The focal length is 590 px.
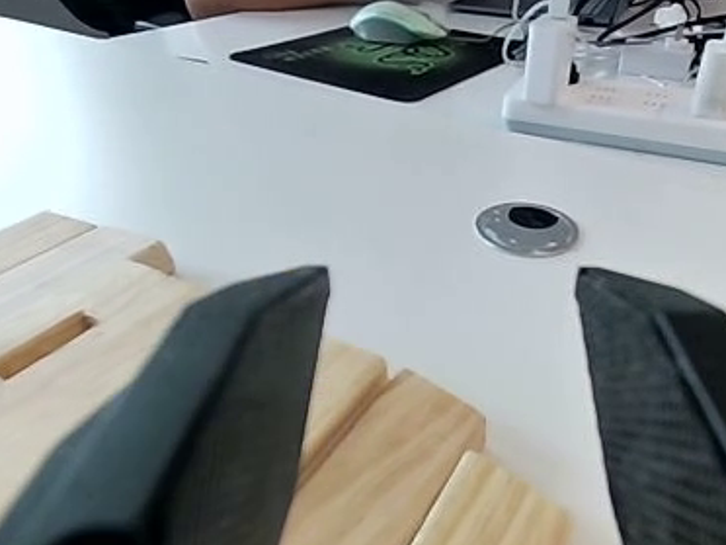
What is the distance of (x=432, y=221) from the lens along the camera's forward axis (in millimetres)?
339

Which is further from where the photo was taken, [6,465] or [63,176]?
[63,176]

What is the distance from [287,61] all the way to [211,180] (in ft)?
0.951

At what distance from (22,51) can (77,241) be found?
483mm

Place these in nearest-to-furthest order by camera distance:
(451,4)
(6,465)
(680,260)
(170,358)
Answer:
(170,358), (6,465), (680,260), (451,4)

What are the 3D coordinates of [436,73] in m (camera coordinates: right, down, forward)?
(0.075, -0.203, 0.595)

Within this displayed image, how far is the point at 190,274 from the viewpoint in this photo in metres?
0.305

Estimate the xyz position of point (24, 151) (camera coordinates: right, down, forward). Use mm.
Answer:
(-232, -84, 444)

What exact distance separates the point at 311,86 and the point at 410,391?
428mm

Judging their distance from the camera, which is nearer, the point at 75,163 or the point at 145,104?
the point at 75,163

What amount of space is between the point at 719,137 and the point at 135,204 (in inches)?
15.13

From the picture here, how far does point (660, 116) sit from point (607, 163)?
5.5cm

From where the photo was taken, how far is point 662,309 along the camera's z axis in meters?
0.072

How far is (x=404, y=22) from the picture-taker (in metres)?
0.680

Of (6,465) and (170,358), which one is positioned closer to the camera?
(170,358)

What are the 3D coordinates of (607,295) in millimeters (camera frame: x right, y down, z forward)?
(36, 3, 84)

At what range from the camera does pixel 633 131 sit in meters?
0.413

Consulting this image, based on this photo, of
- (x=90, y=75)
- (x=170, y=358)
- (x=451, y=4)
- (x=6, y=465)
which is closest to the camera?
(x=170, y=358)

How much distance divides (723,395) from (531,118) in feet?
1.369

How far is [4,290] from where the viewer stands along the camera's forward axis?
0.839ft

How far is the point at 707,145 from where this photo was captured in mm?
391

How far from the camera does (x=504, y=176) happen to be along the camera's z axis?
1.272ft

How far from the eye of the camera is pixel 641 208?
1.125 feet
